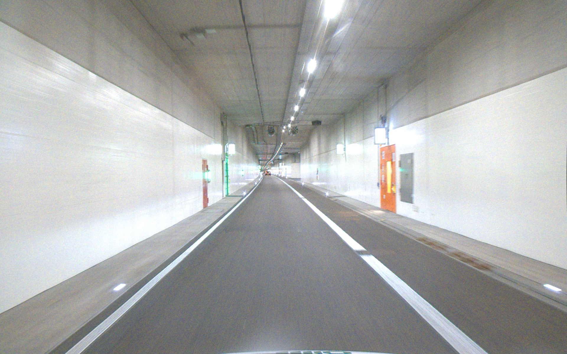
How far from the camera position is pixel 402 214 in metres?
17.0

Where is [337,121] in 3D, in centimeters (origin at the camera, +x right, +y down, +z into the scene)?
(348, -355, 3339)

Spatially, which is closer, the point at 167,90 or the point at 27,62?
the point at 27,62

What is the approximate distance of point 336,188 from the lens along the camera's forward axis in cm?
3431

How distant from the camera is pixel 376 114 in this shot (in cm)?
2106

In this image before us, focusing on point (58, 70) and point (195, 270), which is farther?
point (195, 270)

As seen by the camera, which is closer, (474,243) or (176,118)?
(474,243)

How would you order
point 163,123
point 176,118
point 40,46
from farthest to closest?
point 176,118, point 163,123, point 40,46

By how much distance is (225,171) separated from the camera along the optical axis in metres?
28.8

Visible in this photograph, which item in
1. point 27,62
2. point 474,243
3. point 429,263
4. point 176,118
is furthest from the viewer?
point 176,118

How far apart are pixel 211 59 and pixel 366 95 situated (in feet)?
32.8

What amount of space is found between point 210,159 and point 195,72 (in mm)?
5930

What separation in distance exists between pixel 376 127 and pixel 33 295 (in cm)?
1724

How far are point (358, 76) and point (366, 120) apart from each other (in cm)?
546

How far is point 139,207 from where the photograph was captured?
33.6 feet

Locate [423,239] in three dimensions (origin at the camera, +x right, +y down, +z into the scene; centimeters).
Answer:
(318, 148, 1122)

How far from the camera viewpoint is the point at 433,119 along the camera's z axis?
1367 centimetres

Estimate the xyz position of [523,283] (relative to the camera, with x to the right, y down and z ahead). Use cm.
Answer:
(338, 151, 687)

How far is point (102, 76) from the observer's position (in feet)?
26.9

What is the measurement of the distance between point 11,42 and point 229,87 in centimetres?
1494

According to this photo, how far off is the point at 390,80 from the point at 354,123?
8.26 m

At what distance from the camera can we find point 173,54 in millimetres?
14080

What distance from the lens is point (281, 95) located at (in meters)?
22.6
